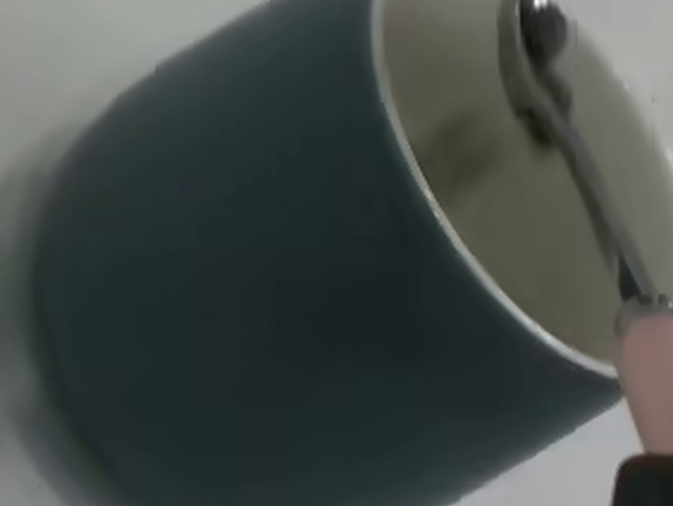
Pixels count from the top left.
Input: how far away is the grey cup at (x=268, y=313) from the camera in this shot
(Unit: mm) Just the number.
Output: 218
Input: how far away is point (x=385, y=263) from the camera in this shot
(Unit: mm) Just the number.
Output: 207
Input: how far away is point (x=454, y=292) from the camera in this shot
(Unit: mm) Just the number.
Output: 206
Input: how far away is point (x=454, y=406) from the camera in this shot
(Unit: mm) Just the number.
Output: 218
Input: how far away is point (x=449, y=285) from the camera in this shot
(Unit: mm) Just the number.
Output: 205
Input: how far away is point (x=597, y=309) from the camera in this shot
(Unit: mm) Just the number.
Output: 238
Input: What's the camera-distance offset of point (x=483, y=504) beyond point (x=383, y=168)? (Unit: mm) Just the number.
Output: 129
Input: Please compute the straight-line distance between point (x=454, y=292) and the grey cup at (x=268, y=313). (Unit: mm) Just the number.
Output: 29
